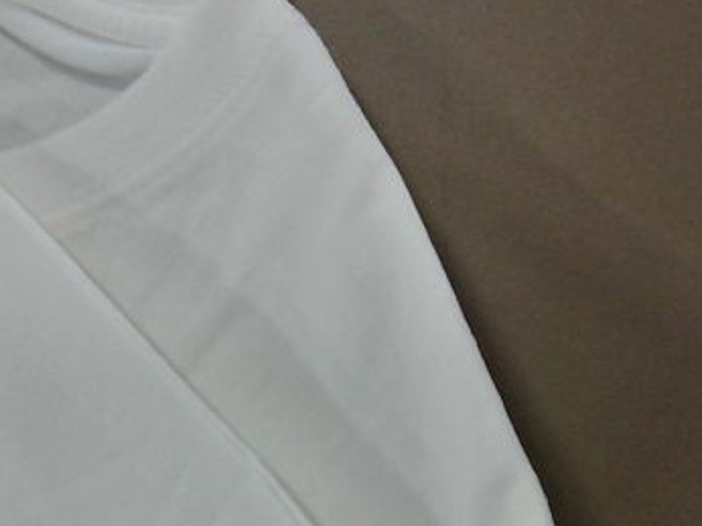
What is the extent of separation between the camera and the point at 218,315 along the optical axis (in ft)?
0.758

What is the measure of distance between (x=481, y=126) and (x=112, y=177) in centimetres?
9.4

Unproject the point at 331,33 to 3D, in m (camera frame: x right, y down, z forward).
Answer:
(-0.004, -0.055, 0.234)

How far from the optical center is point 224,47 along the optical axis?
0.240m

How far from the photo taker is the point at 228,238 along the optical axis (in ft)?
0.764

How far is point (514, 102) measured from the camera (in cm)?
21.9

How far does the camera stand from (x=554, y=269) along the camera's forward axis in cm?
21.1

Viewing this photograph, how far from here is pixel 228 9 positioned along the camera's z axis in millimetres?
241

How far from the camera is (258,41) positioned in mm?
238

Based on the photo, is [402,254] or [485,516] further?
[402,254]

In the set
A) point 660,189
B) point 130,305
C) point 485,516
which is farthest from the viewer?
point 130,305

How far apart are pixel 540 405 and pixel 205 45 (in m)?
0.120

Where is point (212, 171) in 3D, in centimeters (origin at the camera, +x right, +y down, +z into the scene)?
(-3.4, -2.2, 23.7)

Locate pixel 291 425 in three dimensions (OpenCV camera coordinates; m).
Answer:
(-0.014, 0.038, 0.219)

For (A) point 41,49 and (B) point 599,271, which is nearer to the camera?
(B) point 599,271

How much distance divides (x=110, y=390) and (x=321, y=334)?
0.182 feet

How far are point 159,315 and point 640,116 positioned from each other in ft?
0.407

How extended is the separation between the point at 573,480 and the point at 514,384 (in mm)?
25

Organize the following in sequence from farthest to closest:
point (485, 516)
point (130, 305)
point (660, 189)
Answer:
1. point (130, 305)
2. point (660, 189)
3. point (485, 516)

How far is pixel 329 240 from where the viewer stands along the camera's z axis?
0.225 meters

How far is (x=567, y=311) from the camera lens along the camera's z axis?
209mm

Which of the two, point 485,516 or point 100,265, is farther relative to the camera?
point 100,265

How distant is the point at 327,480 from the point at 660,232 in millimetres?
94
